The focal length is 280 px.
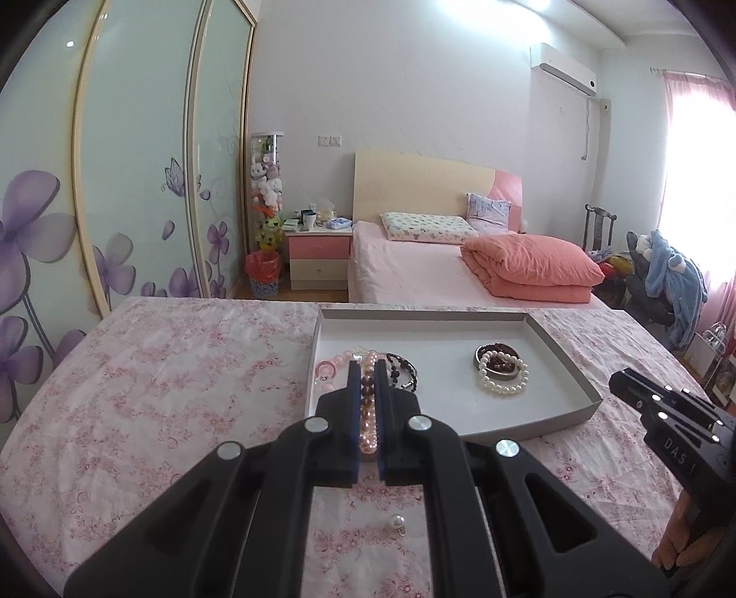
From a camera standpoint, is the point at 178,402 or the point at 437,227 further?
the point at 437,227

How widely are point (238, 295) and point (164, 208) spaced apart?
40.47 inches

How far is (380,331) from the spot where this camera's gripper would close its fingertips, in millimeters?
253

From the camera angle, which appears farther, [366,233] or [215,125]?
[366,233]

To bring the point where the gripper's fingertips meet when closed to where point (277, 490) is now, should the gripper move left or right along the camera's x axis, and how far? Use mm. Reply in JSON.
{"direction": "left", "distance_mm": 20}

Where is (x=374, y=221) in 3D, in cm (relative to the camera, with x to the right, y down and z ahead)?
(5.7, -61.6, 217.2)

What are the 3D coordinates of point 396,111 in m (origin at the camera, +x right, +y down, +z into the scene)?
(0.229, -1.479, 1.848)

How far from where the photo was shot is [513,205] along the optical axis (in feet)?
7.082

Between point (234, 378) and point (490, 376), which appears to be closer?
point (234, 378)

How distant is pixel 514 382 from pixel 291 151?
2.190m

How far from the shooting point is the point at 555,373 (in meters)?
0.315

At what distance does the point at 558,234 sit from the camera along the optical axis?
2.452 m

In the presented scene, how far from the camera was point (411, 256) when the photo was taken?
1.595m

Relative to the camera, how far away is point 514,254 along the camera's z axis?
3.807ft

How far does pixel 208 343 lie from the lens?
0.340 meters

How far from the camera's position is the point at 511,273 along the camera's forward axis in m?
1.128

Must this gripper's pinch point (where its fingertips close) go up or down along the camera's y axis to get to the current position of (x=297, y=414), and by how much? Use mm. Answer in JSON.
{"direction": "down", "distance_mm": 79}

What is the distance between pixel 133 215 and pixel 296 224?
4.069ft

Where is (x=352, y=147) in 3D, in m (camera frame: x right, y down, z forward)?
(-0.115, -1.184, 1.966)

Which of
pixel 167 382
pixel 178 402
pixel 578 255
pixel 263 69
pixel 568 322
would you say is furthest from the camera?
pixel 263 69

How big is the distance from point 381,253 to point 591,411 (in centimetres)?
143.7

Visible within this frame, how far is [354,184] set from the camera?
2027mm

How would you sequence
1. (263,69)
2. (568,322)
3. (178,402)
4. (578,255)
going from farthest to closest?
1. (263,69)
2. (578,255)
3. (568,322)
4. (178,402)

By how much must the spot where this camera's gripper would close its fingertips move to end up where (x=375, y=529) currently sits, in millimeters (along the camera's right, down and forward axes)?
(6, 137, 29)

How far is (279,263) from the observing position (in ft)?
6.386

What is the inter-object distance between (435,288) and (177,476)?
3.977 feet

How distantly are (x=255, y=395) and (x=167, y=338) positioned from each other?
7.46 inches
